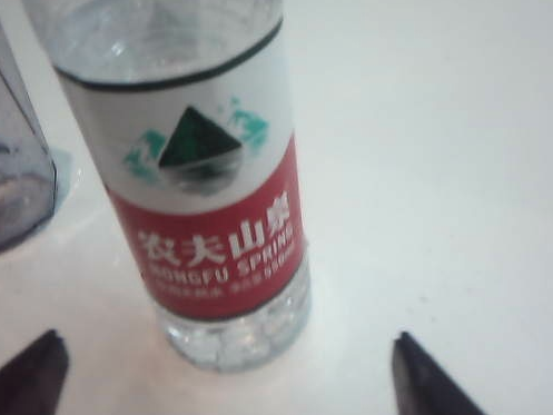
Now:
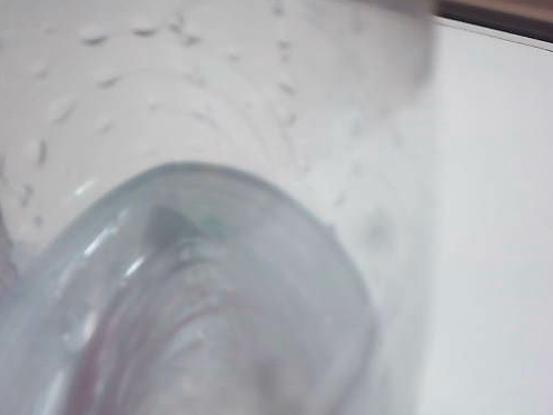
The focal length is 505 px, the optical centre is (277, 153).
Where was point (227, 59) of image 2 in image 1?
hidden
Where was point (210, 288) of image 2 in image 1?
hidden
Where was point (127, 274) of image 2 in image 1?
hidden
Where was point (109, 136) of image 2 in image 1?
hidden
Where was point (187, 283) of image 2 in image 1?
hidden
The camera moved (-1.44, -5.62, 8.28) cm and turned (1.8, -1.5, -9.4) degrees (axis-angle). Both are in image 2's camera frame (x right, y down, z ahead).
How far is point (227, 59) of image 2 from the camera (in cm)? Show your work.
Same point in image 1: hidden, so can't triangulate
Estimated depth: about 39.9 cm
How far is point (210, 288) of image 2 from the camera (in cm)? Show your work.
Same point in image 1: hidden, so can't triangulate
Estimated depth: about 21.6 cm
